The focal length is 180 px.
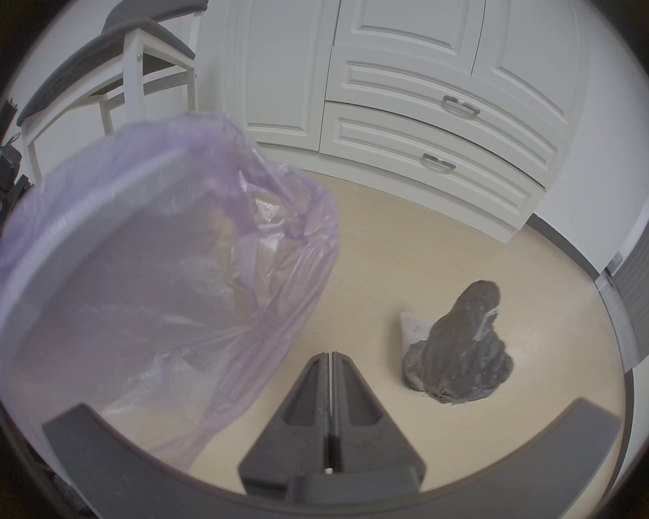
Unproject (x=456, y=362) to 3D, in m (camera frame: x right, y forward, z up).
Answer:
(0.107, 0.113, -0.083)

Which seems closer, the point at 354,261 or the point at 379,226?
the point at 354,261

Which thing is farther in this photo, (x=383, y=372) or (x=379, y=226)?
(x=379, y=226)

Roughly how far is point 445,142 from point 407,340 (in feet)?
1.818

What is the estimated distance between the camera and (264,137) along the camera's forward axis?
634mm

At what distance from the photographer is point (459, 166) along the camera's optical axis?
44.1 cm

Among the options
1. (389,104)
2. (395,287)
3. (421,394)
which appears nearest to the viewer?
(421,394)

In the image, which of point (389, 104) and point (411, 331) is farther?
point (389, 104)

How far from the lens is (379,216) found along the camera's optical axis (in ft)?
1.628

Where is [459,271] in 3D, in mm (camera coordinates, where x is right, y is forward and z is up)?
(329, 379, -29)

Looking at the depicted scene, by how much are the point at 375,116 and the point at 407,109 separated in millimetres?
99

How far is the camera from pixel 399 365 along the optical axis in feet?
0.743

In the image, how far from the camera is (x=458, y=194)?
496mm

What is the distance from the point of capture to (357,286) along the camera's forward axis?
0.318 m

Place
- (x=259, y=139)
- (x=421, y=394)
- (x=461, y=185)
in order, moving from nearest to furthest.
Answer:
(x=421, y=394) → (x=461, y=185) → (x=259, y=139)

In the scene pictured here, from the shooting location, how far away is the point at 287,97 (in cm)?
49.5

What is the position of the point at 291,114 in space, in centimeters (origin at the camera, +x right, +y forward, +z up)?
(-12.0, 53.5, 51.7)

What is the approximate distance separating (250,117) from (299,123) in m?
0.228

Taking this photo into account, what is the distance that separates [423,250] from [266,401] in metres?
0.440

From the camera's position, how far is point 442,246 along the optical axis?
43.8 centimetres

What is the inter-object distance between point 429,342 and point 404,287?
17.9 cm

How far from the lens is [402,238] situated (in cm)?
44.0

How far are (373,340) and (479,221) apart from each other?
61.3 cm
